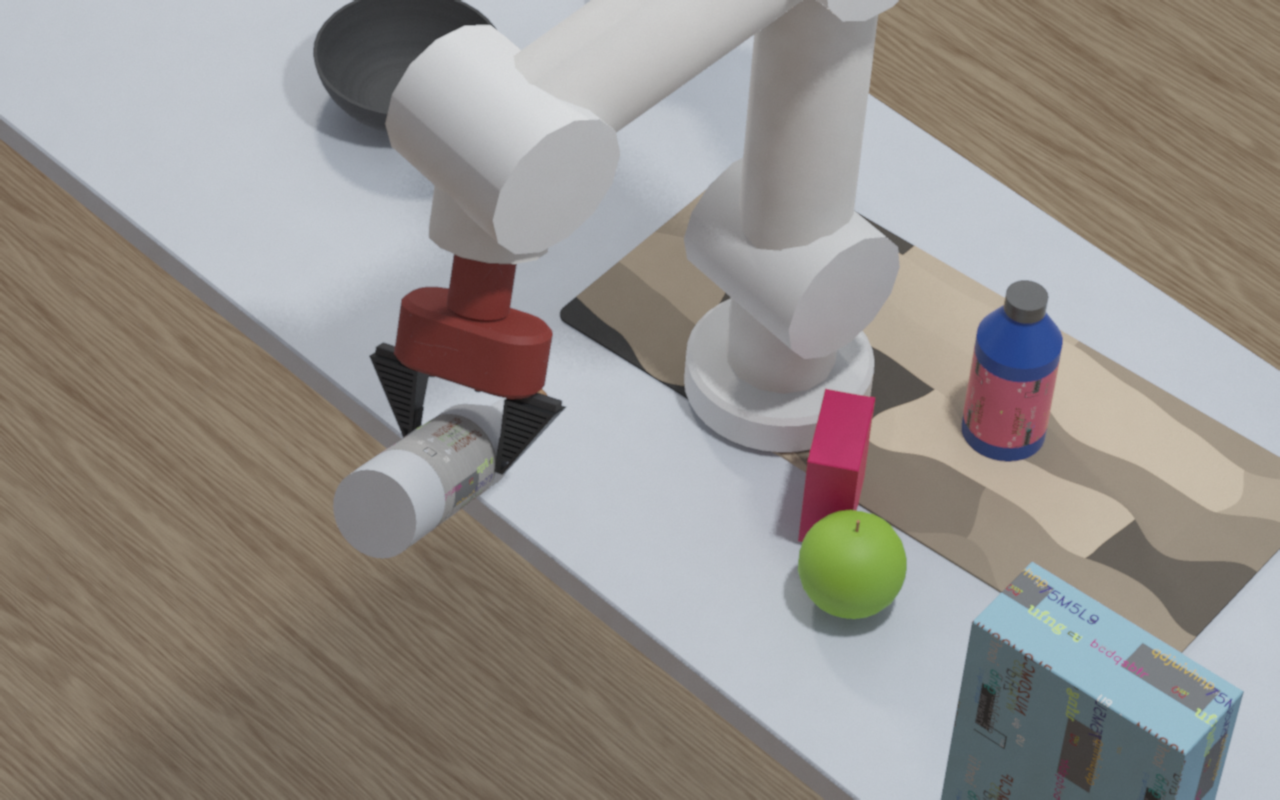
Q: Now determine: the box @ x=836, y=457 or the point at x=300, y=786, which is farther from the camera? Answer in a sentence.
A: The point at x=300, y=786 is farther.
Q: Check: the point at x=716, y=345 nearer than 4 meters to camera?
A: yes
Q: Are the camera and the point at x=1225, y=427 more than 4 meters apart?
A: no
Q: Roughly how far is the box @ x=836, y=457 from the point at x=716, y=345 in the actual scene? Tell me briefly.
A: Just about 0.18 meters.
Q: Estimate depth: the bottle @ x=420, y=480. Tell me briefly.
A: Roughly 2.34 meters from the viewpoint.
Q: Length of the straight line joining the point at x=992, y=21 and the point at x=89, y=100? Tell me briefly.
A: roughly 1.61 meters
